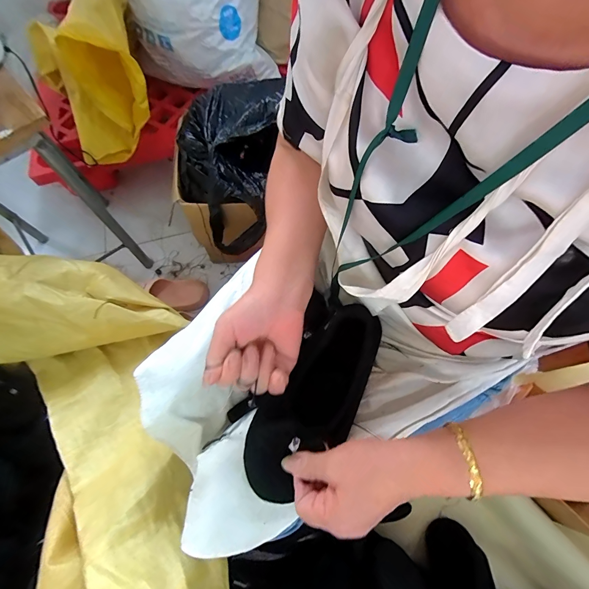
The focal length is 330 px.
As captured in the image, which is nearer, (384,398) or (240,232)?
(384,398)

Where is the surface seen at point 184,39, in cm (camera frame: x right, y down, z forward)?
(-31.1, -71.7, 91.7)

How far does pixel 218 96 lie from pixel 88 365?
2.175 ft

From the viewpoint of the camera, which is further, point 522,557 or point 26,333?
point 522,557

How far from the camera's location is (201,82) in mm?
1025

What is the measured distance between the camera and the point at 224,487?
34.2 cm

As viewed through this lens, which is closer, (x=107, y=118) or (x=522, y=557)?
(x=522, y=557)

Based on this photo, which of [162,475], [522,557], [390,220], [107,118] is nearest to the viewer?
[390,220]

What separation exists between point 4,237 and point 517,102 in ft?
3.141

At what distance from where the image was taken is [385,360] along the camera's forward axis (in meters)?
0.415

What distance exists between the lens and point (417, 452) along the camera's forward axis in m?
0.269

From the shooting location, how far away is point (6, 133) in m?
0.523

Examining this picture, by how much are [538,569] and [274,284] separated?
819 millimetres

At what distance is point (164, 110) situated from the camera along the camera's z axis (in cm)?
110.9

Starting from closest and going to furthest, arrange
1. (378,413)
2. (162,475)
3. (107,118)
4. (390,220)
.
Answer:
(390,220)
(378,413)
(162,475)
(107,118)

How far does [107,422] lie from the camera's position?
60.2 cm

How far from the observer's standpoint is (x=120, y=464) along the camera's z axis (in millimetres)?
535

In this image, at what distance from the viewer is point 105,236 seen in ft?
3.418

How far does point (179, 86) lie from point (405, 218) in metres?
1.199

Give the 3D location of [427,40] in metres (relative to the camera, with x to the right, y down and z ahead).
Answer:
(0.071, -0.136, 0.174)

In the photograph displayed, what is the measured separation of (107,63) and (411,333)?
1.076m

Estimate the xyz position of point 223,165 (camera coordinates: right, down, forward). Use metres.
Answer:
(-0.154, -0.280, 0.705)
